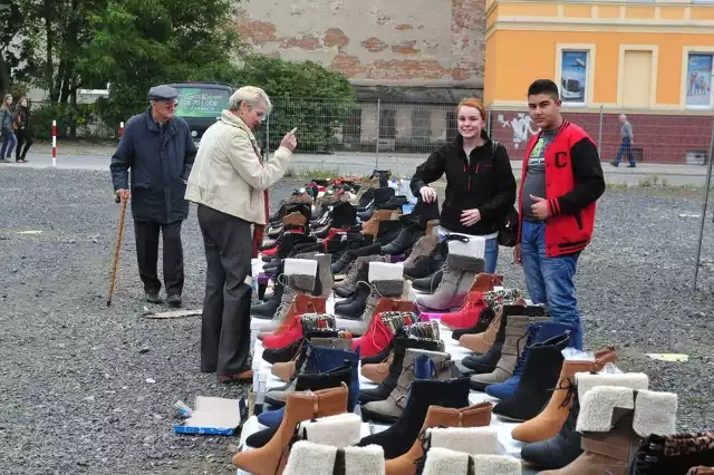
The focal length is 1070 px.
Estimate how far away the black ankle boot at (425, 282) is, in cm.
612.1
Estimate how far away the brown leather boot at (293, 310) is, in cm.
548.8
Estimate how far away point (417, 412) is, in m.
3.590
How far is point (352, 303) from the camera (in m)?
5.660
